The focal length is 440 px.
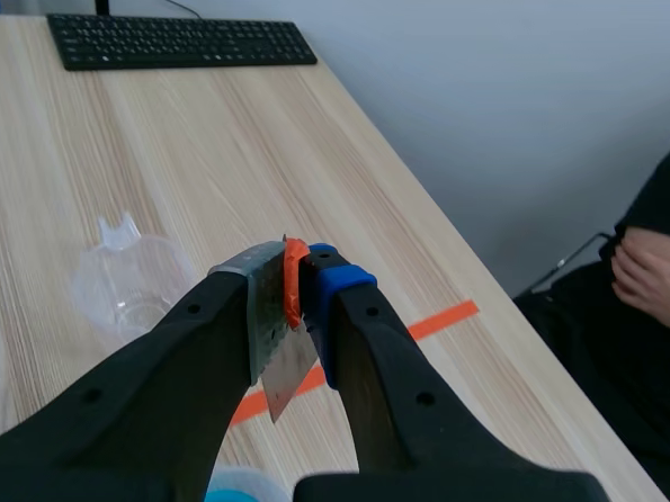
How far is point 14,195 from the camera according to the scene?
0.47 metres

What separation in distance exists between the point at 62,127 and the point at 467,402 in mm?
589

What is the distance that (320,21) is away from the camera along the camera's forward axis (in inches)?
33.32

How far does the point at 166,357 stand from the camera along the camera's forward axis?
72mm

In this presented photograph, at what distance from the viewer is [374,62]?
885mm

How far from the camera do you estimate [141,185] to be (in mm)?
531

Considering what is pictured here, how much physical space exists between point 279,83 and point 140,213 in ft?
1.18

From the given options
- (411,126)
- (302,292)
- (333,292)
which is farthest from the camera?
(411,126)

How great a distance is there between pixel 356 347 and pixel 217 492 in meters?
0.32

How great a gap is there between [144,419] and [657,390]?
2.854 feet

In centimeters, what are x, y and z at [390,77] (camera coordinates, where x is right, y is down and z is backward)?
(11.3, -35.7, -90.0)

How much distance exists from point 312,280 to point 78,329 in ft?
1.27

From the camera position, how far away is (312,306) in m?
0.11

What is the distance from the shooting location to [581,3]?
2.390 ft

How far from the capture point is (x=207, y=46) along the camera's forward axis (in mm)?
714

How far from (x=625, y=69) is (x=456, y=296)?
1.865 feet

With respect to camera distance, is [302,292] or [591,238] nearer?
[302,292]

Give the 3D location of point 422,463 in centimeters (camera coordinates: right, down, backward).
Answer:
(1.1, 2.7, -5.5)

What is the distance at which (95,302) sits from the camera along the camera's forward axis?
14.91 inches

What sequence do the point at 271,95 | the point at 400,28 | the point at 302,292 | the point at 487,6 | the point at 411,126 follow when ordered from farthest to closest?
the point at 411,126 → the point at 400,28 → the point at 487,6 → the point at 271,95 → the point at 302,292

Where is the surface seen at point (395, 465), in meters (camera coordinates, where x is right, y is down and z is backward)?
(0.009, 0.030, -0.061)

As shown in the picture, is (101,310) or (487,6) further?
(487,6)

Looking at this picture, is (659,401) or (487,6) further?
(487,6)
